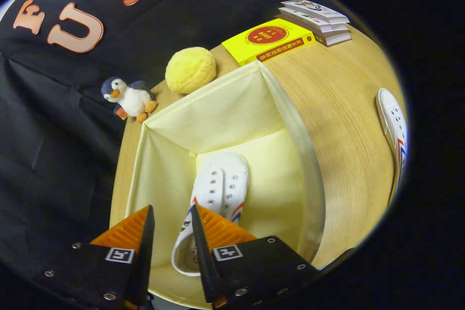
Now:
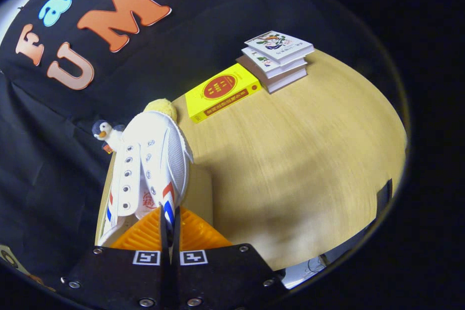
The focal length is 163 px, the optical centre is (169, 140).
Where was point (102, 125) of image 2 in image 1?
[115, 82]
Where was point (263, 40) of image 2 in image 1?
[301, 3]
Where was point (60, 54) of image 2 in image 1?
[62, 16]
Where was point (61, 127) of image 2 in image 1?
[65, 98]
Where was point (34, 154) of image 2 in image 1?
[33, 131]
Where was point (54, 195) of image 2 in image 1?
[57, 178]
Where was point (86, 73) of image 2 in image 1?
[94, 31]
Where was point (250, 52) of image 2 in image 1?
[291, 10]
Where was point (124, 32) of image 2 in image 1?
out of view
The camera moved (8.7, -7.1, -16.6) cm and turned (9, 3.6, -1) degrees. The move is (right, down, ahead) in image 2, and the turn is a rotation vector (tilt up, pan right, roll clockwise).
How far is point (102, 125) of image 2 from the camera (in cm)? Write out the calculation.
In image 1: (115, 82)
Lens distortion: too large to triangulate
Depth by eye ≈ 71.7 cm
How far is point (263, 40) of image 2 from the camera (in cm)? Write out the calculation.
In image 1: (301, 3)
Lens distortion: too large to triangulate
Depth by eye ≈ 42.7 cm
